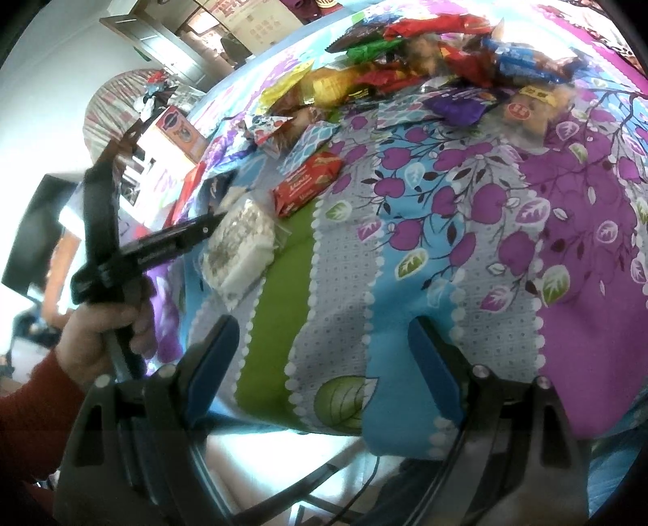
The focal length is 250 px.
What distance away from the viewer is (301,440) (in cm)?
60.5

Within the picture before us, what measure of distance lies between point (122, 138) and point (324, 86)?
7.388 feet

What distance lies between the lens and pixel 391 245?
12.9cm

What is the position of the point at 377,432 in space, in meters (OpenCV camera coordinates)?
(0.027, 0.082, 0.094)

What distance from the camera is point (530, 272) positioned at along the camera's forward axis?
79 millimetres

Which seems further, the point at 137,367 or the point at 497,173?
the point at 137,367

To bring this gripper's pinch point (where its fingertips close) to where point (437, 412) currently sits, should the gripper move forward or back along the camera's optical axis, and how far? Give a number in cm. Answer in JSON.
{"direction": "back", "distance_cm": 4.8}

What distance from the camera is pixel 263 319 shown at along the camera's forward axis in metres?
0.158

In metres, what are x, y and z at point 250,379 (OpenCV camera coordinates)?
(-0.044, 0.076, 0.139)

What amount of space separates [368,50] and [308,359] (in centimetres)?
24.3

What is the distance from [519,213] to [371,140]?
0.130m

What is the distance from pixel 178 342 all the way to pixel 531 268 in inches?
11.67

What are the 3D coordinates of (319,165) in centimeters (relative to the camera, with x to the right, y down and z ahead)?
(0.0, -7.2, 18.4)

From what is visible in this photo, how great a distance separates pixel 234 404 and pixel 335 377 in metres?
0.079

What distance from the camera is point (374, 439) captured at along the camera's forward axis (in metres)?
0.094

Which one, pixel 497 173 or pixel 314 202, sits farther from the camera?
pixel 314 202

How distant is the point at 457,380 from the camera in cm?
6.5

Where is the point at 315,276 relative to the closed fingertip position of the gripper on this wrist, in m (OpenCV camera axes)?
(-0.003, -0.026, 0.020)

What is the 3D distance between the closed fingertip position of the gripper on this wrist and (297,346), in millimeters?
18

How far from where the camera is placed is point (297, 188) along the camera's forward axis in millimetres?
184

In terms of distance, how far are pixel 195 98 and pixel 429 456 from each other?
251.3 centimetres

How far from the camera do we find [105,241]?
5.66 inches

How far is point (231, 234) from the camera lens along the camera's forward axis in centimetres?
19.2

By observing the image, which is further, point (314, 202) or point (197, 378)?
point (314, 202)

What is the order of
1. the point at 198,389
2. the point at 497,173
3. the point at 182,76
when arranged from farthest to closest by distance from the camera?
the point at 182,76
the point at 497,173
the point at 198,389

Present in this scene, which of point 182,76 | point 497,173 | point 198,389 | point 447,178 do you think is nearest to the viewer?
point 198,389

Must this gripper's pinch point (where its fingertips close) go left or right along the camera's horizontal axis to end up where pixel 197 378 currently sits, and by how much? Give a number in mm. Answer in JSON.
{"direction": "left", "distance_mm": 41}
